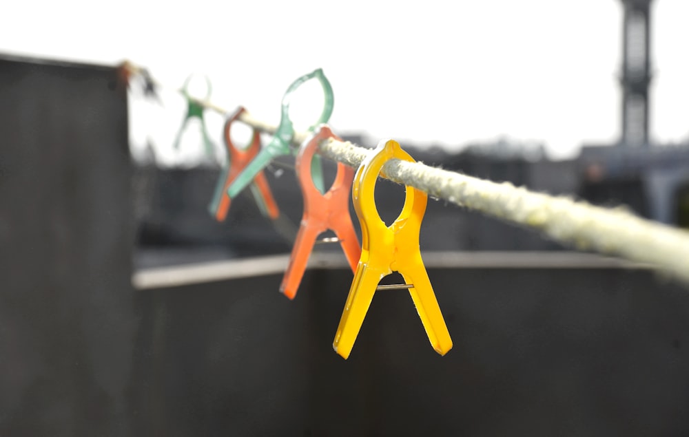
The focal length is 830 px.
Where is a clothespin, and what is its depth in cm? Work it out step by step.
Pixel: (388, 255)
Edge pixels: (382, 142), (438, 352)
Apparent size = √((438 − 382)² + (352 − 142)²) = 217 px
Actual size ≈ 7.7 cm
Distance = focal length × actual size / apparent size = 830 × 7.7 / 217 = 29.5 cm
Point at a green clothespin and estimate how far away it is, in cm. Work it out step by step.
Pixel: (286, 138)
Edge pixels: (234, 196), (328, 82)
Apparent size = √((328 − 234)² + (196 − 82)²) = 148 px
Actual size ≈ 6.3 cm
Distance = focal length × actual size / apparent size = 830 × 6.3 / 148 = 35.3 cm
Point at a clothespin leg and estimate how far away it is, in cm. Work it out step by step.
Pixel: (355, 308)
Edge pixels: (340, 354), (370, 268)
Apparent size = √((370 − 340)² + (354 − 268)²) = 91 px
Actual size ≈ 3.2 cm
Distance = focal length × actual size / apparent size = 830 × 3.2 / 91 = 29.2 cm
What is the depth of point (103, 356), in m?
0.509
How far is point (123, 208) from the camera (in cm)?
51.2
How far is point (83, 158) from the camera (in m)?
0.486
